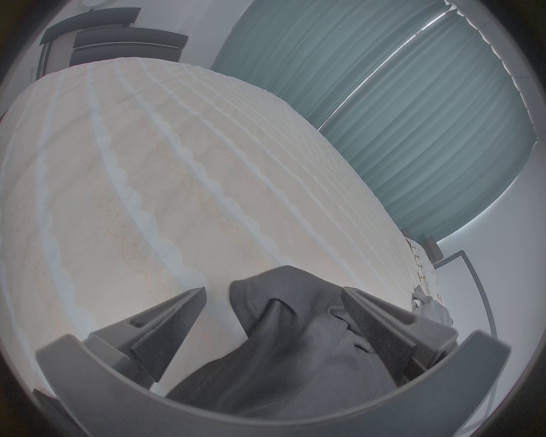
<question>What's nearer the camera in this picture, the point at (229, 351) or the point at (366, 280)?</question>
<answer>The point at (229, 351).</answer>
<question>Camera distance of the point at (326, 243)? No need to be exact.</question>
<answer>211mm.</answer>
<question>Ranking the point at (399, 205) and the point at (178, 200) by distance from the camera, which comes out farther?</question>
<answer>The point at (399, 205).</answer>
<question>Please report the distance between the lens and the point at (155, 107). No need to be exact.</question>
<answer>152mm.</answer>
